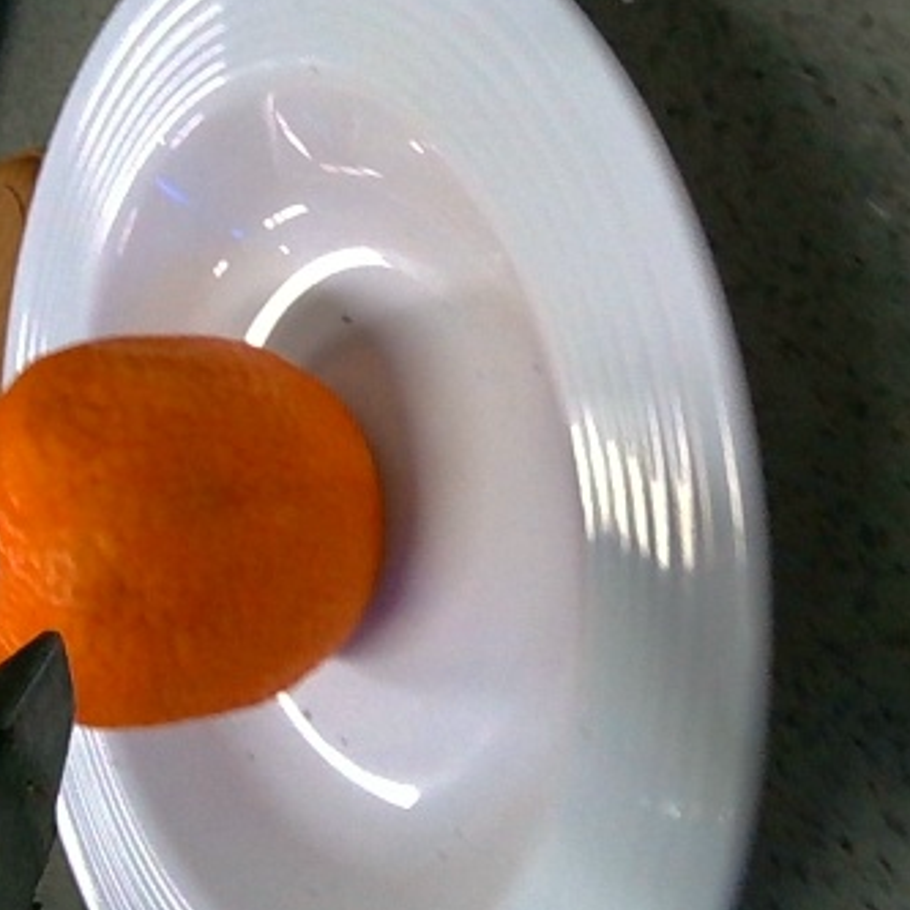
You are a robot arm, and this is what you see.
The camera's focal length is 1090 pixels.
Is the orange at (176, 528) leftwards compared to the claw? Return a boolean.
true

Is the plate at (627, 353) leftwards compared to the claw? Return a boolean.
false

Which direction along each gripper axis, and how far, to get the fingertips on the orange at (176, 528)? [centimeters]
Shift 4.4 centimeters left, 2.9 centimeters down and 6.0 centimeters forward.

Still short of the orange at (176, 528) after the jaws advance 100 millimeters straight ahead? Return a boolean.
false

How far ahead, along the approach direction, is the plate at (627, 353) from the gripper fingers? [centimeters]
3.7 centimeters in the pointing direction.

